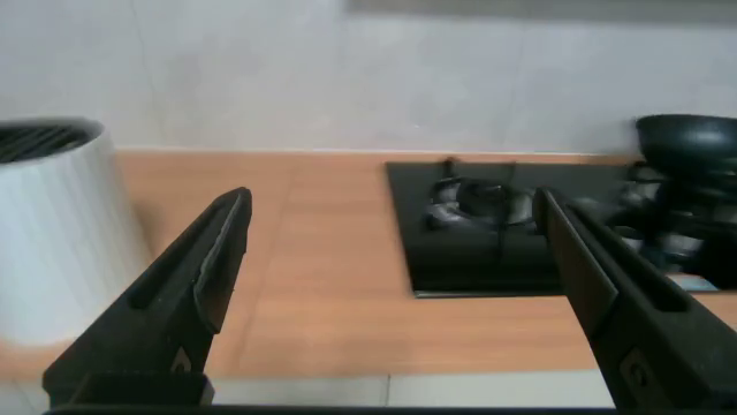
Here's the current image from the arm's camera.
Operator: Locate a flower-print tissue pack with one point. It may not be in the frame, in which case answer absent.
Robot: absent
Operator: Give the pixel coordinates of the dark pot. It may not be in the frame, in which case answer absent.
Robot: (692, 137)
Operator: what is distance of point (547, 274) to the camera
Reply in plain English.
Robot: The camera sees point (547, 274) at a depth of 0.502 meters.
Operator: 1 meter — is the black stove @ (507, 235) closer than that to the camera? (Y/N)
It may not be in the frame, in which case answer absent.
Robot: Y
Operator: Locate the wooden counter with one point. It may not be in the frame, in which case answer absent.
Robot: (328, 271)
